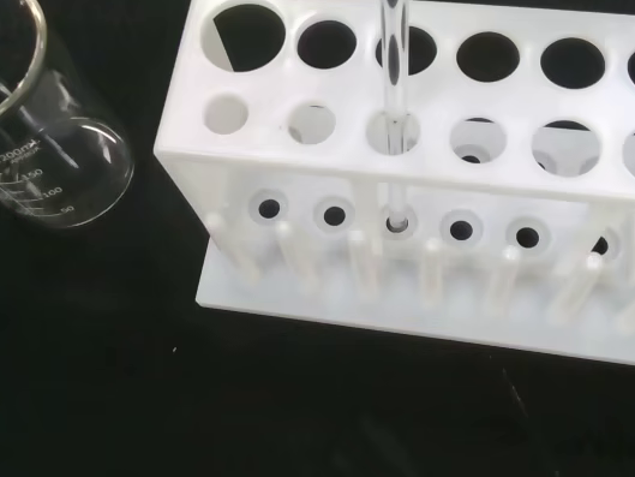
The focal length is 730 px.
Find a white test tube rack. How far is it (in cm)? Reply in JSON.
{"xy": [433, 127], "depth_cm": 24.5}
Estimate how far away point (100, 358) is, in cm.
31.9
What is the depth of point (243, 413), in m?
0.306
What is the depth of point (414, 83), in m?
0.252
